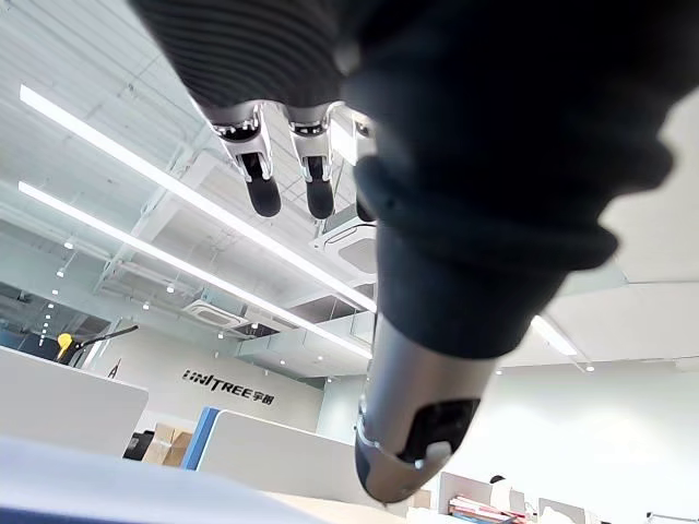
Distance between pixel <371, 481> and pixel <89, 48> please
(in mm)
Roughly 2702 mm.
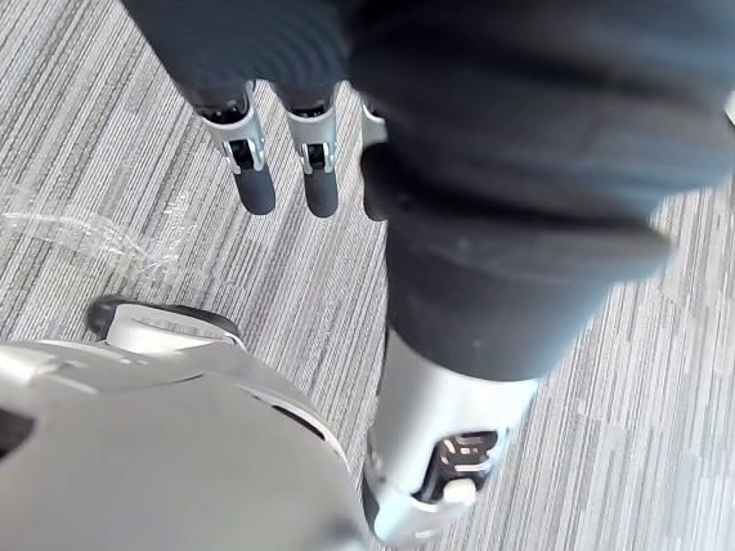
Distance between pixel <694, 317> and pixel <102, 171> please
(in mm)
Roughly 1790 mm.
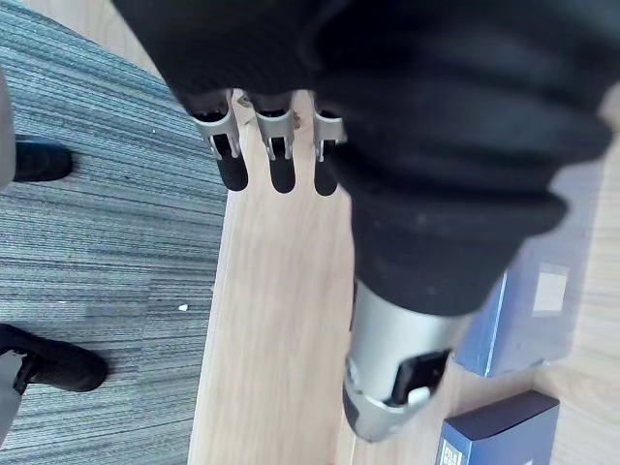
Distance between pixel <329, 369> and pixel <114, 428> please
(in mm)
Roughly 438 mm.
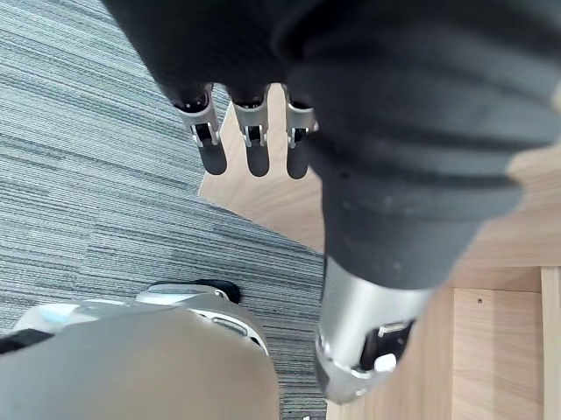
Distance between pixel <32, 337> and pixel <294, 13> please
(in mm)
Roughly 135 mm.
